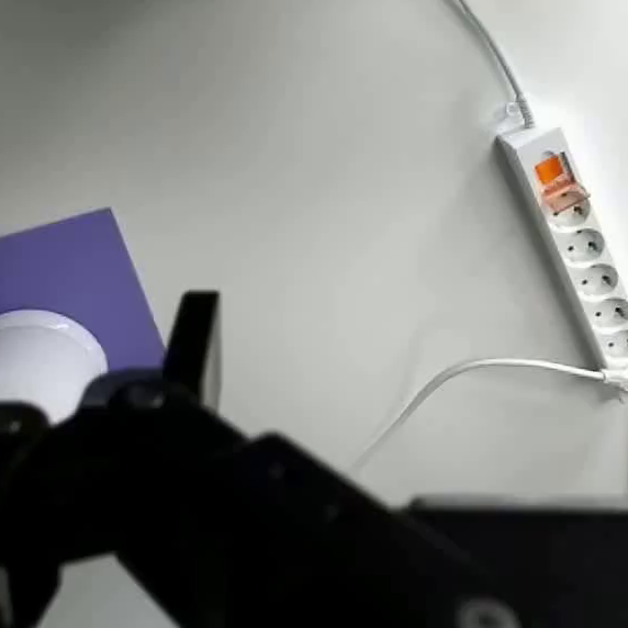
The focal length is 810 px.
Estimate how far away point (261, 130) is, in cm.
71.4
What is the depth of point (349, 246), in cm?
77.5
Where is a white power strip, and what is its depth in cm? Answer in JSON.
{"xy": [556, 198], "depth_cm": 74.5}
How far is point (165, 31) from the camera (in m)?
0.666
